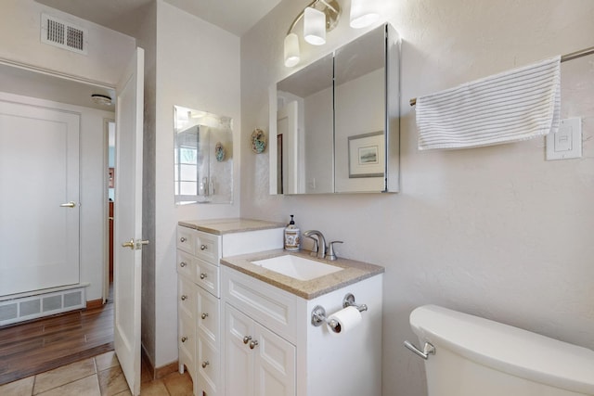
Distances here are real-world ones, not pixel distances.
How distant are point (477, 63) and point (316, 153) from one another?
80 cm

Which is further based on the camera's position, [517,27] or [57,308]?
[57,308]

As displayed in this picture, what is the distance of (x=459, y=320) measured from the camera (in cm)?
85

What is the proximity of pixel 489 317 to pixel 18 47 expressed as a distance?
2.93m

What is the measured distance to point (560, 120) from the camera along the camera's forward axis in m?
0.76

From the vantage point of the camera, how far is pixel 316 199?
153 cm

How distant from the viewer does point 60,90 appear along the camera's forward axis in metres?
2.18

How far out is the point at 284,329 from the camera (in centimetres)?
95

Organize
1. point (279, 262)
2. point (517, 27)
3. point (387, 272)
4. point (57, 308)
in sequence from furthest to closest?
point (57, 308), point (279, 262), point (387, 272), point (517, 27)

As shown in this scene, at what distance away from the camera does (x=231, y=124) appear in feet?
6.88

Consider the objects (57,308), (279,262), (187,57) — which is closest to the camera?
(279,262)

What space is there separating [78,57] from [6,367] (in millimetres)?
2200

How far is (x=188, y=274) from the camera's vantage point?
1.63 metres

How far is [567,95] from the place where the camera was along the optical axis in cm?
76

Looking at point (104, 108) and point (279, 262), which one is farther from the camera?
point (104, 108)

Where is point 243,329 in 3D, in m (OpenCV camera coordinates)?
(-0.24, 0.59, 1.16)

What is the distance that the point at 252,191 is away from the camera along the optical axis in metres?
2.00

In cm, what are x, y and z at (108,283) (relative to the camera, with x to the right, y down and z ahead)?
(-205, 93, 281)

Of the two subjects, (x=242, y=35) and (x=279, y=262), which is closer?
(x=279, y=262)

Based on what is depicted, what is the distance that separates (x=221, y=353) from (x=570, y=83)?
5.65 ft

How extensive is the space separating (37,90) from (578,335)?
3.59 metres

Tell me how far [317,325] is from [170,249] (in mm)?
1271

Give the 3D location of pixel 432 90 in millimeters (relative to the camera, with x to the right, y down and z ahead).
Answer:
(544, -434, 1042)
